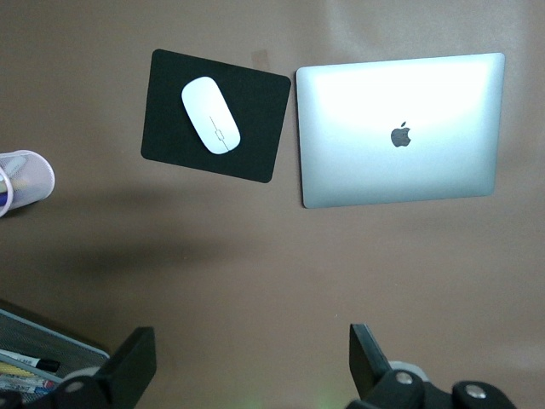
> What's the distance from my viewpoint to the marker seen at (49, 365)?
0.554 meters
> Depth of the silver-grey laptop from the viewer?
0.496 meters
> Looking at the silver-grey laptop, how wide is it?
0.209 meters
> How long would the silver-grey laptop be if I held it up to a ruler?
0.300 meters
> Please compute the straight-line distance between the marker seen at (49, 365) and the silver-grey laptop seen at (394, 131).
0.682 meters
